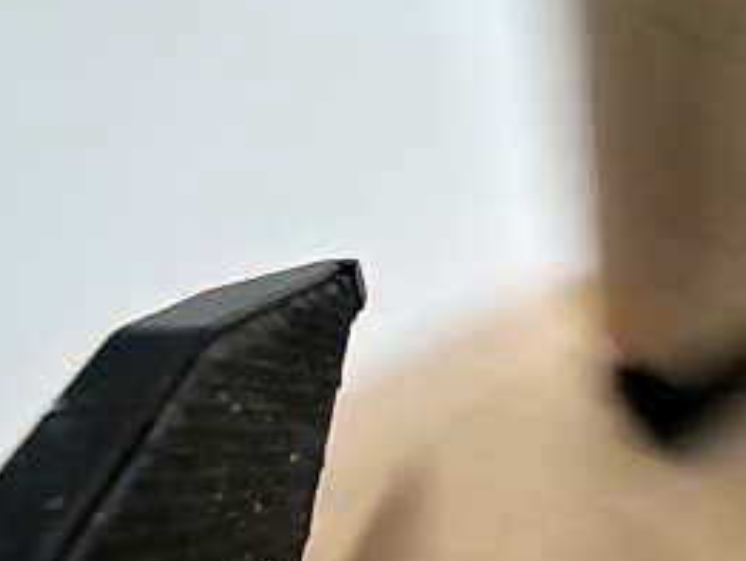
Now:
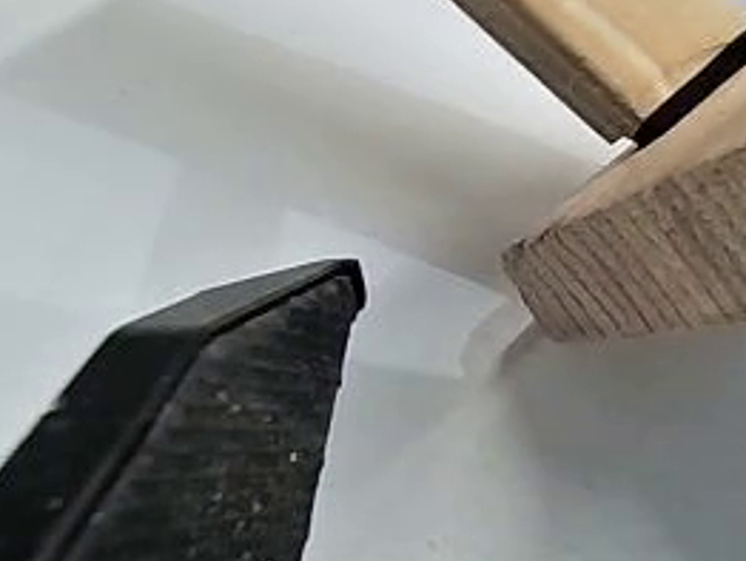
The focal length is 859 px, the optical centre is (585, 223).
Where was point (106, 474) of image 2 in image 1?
on the gripper
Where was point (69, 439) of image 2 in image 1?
on the gripper
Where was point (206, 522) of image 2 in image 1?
on the gripper
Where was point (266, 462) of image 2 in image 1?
on the gripper
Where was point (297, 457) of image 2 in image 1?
on the gripper
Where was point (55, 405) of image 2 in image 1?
on the gripper
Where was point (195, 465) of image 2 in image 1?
on the gripper
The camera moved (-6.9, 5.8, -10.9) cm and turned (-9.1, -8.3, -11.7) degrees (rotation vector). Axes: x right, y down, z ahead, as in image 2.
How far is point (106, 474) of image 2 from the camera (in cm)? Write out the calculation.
In image 1: it moves with the camera, so can't triangulate
Estimated depth ≈ 5.8 cm
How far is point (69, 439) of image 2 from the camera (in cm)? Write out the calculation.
In image 1: it moves with the camera, so can't triangulate
Estimated depth ≈ 6.1 cm
